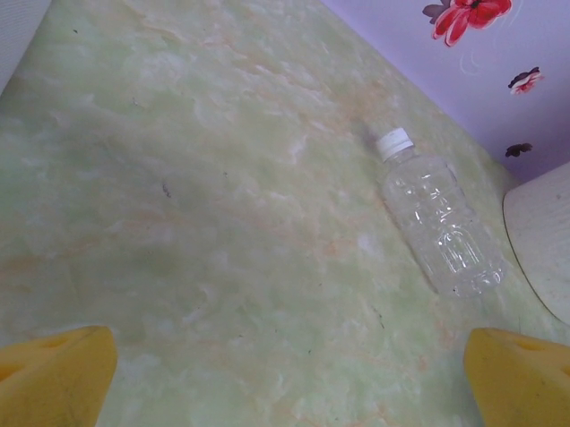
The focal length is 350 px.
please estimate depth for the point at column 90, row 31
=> It's roughly 22 cm from the lens.
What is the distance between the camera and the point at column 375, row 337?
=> About 27 cm from the camera.
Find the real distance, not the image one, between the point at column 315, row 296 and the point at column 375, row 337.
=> I'd say 6 cm.
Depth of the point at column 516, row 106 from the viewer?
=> Roughly 56 cm.
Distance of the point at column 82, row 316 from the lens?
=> Looks like 16 cm.
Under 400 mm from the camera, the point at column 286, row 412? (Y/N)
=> Y.
